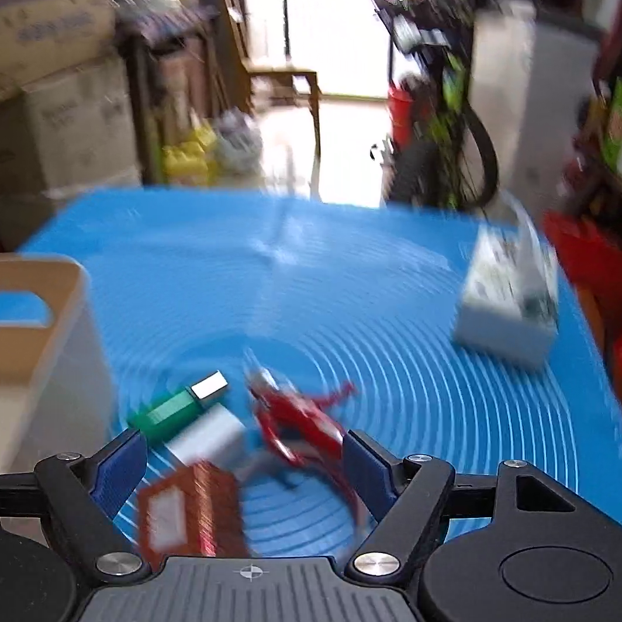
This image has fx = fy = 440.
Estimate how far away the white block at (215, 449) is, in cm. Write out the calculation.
Physical size ≈ 3.7 cm
Edges: (194, 423), (231, 468)
Size in pixels = √((231 − 194)² + (468 − 423)²) = 58 px
Depth = focal length × physical size ÷ size in pixels = 440 × 3.7 ÷ 58 = 28.1 cm
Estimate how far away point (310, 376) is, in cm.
33.5
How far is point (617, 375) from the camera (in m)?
0.50
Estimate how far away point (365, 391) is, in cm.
32.1
